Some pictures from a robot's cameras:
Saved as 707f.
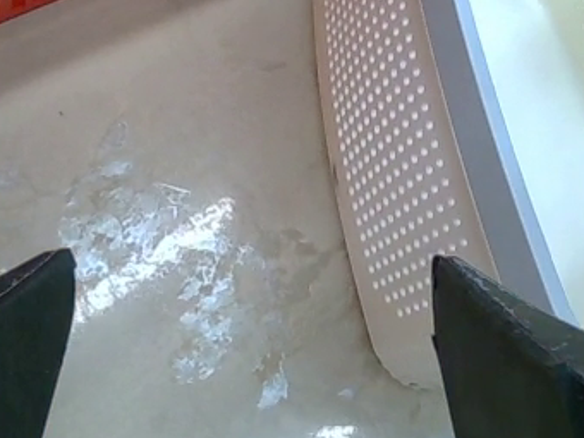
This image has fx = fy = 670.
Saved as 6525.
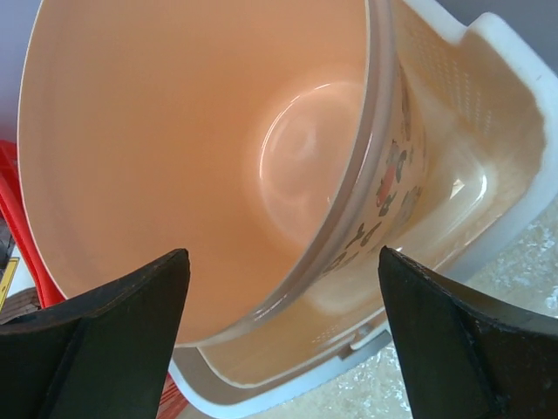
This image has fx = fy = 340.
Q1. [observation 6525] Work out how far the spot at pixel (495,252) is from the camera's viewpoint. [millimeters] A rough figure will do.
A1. 140

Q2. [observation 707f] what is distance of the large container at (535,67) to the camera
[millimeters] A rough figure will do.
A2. 575

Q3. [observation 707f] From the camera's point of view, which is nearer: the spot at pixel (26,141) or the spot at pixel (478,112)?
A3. spot at pixel (478,112)

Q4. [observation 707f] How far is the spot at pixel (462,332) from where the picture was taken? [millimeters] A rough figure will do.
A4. 124

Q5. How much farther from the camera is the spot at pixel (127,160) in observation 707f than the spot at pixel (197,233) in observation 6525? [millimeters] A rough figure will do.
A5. 125

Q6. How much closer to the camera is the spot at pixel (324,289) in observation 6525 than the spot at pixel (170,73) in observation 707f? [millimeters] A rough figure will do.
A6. 78

